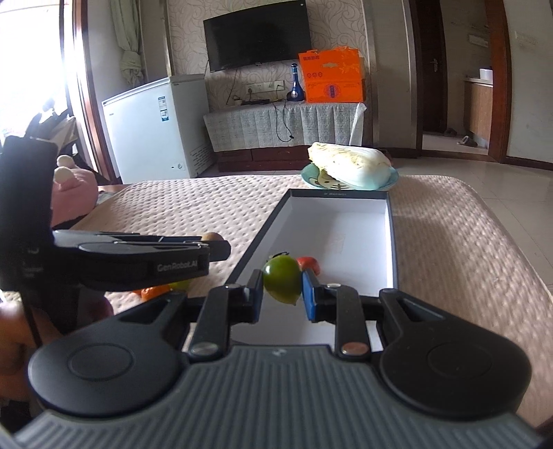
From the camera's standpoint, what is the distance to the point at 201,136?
207.0 centimetres

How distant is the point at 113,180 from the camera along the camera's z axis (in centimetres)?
217.5

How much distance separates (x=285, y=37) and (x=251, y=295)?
2.19 m

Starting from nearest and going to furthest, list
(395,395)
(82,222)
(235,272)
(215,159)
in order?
(395,395) < (235,272) < (82,222) < (215,159)

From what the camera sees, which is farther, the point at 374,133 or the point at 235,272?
the point at 374,133

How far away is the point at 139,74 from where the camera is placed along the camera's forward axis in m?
2.13

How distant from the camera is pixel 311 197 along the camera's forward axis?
0.45m

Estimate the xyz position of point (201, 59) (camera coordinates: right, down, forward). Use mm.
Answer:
(-742, -1444, 2044)

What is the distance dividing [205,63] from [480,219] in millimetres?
2452

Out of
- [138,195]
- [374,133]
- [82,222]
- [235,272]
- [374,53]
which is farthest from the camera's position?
[374,133]

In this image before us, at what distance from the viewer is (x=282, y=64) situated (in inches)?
76.12

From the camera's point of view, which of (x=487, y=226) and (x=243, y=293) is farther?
(x=487, y=226)

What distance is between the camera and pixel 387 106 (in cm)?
187.6

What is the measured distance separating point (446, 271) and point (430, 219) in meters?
0.13

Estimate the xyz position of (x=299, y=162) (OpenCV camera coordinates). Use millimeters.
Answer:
(146, -368, 1900)

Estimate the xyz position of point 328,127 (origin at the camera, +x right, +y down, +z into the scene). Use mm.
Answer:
(338, -590, 1720)

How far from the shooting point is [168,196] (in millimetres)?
607

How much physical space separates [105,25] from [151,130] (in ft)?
4.73

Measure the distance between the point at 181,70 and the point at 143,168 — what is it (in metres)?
1.05

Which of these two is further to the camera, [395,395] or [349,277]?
[349,277]

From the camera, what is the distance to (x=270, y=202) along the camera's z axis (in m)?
0.51

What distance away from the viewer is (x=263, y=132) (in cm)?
185.8

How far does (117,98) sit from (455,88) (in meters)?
3.85
